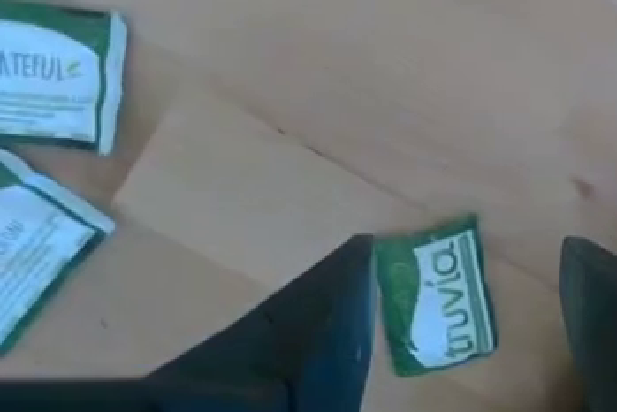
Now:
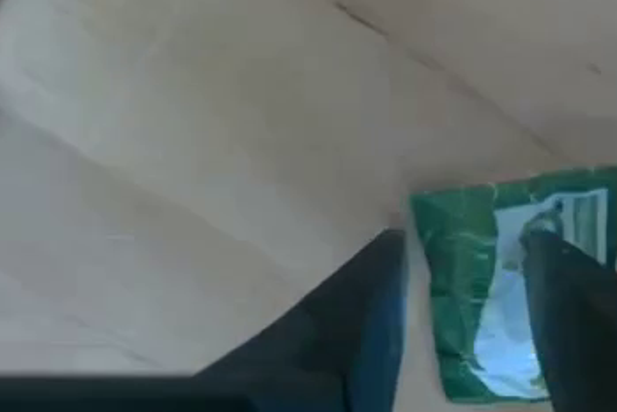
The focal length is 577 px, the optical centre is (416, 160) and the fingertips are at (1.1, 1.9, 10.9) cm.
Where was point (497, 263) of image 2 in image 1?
[420, 280]
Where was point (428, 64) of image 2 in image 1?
[359, 173]
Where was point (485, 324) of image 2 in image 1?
[415, 318]
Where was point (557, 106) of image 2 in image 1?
[431, 189]
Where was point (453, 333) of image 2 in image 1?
[397, 326]
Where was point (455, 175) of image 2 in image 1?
[384, 232]
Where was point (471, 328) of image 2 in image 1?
[407, 322]
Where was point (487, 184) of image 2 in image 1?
[407, 234]
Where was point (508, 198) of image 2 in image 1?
[419, 241]
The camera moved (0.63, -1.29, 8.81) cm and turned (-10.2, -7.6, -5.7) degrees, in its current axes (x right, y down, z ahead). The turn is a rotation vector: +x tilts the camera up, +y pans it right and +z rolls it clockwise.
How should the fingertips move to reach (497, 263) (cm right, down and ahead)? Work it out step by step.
Same point in image 1: (420, 280)
Lens distortion: small
Corrected for the turn = (420, 280) rotated by (10.2, 7.6, 5.7) degrees = (489, 180)
Disparity in y = 180 − 263 = -83 px
Pixels from centre = 180 − 160 = 20 px
Depth = (focal length × move down − pixels from centre × move ahead) / disparity = (577 × (-1.29) − 20 × 8.81) / (-83) = (-744.33 − 176.2) / (-83) = -920.53 / (-83) = 11.1 cm
Right of the camera = (x − centre x) × depth / focal length = (497 − 416) × 11.1 / 577 = 1.6 cm
Down from the camera = (y − centre y) × depth / focal length = (263 − 160) × 11.1 / 577 = 2.0 cm
From the fingertips = (right, down, depth) − fingertips = (1.6, 2.0, 11.1) − (1.1, 1.9, 10.9) = (0.5, 0.1, 0.2) cm
Between the fingers? yes
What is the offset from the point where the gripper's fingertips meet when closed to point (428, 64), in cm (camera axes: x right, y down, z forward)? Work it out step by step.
Same point in image 1: (359, 173)
Lens distortion: small, but the shift is too small to rely on once the turn is undone
Depth ≈ 9.8 cm
Right of the camera = (x − centre x) × depth / focal length = (428 − 416) × 9.8 / 577 = 0.2 cm
Down from the camera = (y − centre y) × depth / focal length = (64 − 160) × 9.8 / 577 = -1.6 cm
From the fingertips = (right, down, depth) − fingertips = (0.2, -1.6, 9.8) − (1.1, 1.9, 10.9) = (-0.9, -3.5, -1.1) cm
Between the fingers? no
